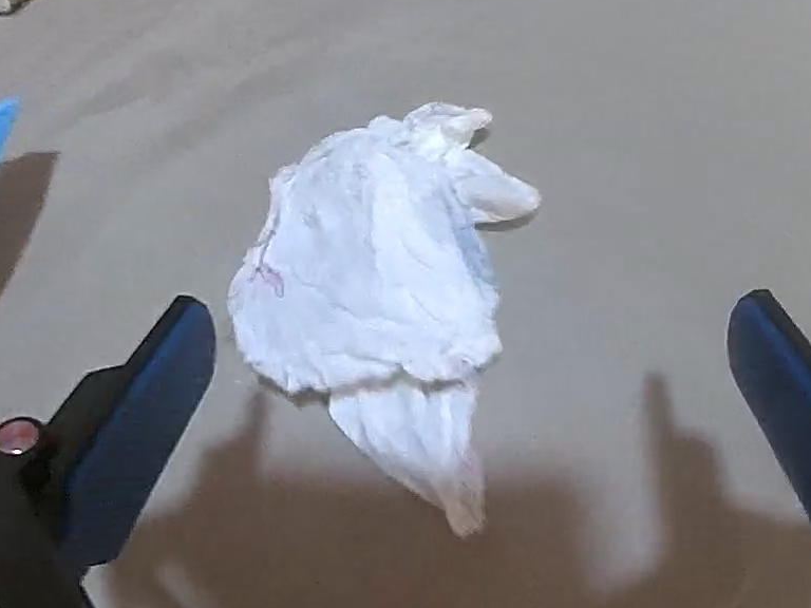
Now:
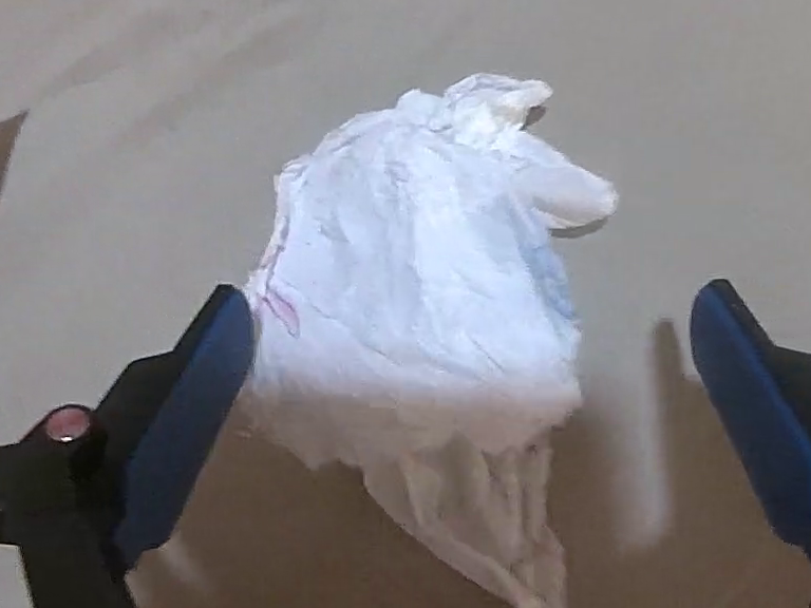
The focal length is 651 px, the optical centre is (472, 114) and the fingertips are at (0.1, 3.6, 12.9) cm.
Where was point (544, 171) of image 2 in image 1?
[482, 178]
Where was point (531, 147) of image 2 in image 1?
[475, 161]
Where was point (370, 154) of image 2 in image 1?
[341, 160]
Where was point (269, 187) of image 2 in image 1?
[266, 188]
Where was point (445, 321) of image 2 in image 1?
[393, 283]
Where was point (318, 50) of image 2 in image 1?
[308, 84]
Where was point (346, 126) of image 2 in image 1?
[326, 141]
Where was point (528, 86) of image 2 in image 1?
[472, 112]
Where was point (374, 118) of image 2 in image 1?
[347, 135]
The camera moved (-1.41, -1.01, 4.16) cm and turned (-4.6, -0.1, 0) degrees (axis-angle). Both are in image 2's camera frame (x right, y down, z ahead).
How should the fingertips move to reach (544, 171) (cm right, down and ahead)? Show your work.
In image 1: (482, 178)
Lens distortion: small
Without the rotation = (482, 178) rotated by (4.6, 0.1, 0) degrees = (483, 126)
Shift in x = 483 - 544 = -61 px
Pixels from centre = 483 - 472 = 11 px
Depth = (focal length * move right - pixels from centre * move ahead) / shift = (651 * (-1.41) - 11 * 4.16) / (-61) = (-917.91 - 45.76) / (-61) = -963.67 / (-61) = 15.8 cm
Right of the camera = (x - centre x) * depth / focal length = (544 - 472) * 15.8 / 651 = 1.7 cm
Down from the camera = (y - centre y) * depth / focal length = (171 - 114) * 15.8 / 651 = 1.4 cm
Offset = (right, down, depth) - fingertips = (1.7, 1.4, 15.8) - (0.1, 3.6, 12.9) = (1.6, -2.2, 2.9) cm
Between the fingers? no
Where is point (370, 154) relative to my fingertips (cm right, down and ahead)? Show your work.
In image 1: (341, 160)
Lens distortion: small
Without the rotation = (341, 160) rotated by (4.6, 0.1, 0) degrees = (343, 108)
Shift in y = 108 - 154 = -46 px
Pixels from centre = 108 - 114 = -6 px
Depth = (focal length * move down - pixels from centre * move ahead) / shift = (651 * (-1.01) - (-6) * 4.16) / (-46) = (-657.51 - (-24.96)) / (-46) = -632.55 / (-46) = 13.8 cm
Right of the camera = (x - centre x) * depth / focal length = (370 - 472) * 13.8 / 651 = -2.2 cm
Down from the camera = (y - centre y) * depth / focal length = (154 - 114) * 13.8 / 651 = 0.8 cm
Offset = (right, down, depth) - fingertips = (-2.2, 0.8, 13.8) - (0.1, 3.6, 12.9) = (-2.3, -2.8, 0.9) cm
Between the fingers? no
